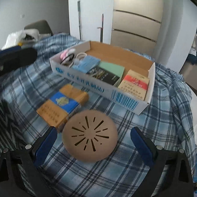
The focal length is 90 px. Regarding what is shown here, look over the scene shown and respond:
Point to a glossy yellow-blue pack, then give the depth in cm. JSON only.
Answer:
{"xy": [63, 104], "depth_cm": 14.7}

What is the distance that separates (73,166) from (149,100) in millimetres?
157

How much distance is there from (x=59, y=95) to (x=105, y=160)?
0.134 metres

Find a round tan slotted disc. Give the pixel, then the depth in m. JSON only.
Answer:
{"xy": [90, 136], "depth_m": 0.122}

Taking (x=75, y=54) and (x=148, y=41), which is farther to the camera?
(x=148, y=41)

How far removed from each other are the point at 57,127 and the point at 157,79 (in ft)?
0.958

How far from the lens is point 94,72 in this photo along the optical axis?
0.617 ft

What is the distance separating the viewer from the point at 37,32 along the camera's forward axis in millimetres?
380

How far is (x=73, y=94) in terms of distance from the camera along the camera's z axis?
0.535 feet

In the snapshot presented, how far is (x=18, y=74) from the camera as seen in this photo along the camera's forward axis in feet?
0.718

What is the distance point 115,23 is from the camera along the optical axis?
0.772 metres

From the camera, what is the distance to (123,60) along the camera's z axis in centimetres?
28.8

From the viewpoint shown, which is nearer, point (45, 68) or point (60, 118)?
point (60, 118)

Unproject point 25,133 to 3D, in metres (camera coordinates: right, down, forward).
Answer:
(-0.132, 0.063, 0.123)

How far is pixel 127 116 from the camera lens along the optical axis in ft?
0.538

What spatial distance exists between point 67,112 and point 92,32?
67.40 inches

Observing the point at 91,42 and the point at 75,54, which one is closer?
the point at 75,54

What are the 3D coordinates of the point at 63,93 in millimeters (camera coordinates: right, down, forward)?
(-66, -10, 164)

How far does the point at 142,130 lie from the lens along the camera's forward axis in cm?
14.7
